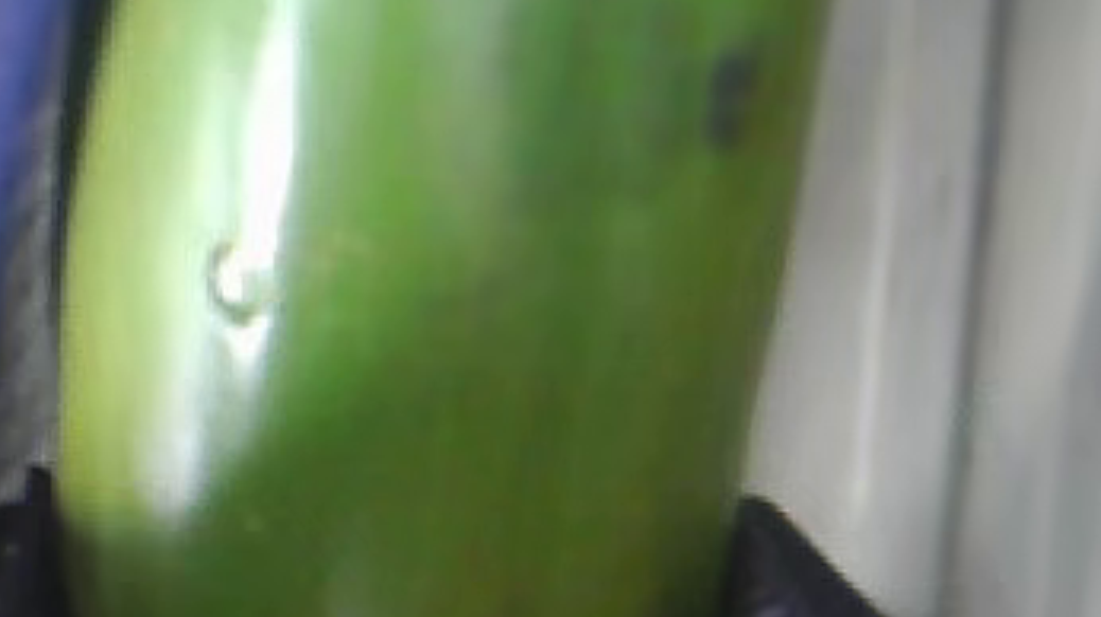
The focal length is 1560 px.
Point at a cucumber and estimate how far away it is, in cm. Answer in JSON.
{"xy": [440, 144], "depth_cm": 8.5}
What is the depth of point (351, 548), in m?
0.093
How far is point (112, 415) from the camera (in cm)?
9.7
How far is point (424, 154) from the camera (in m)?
0.085
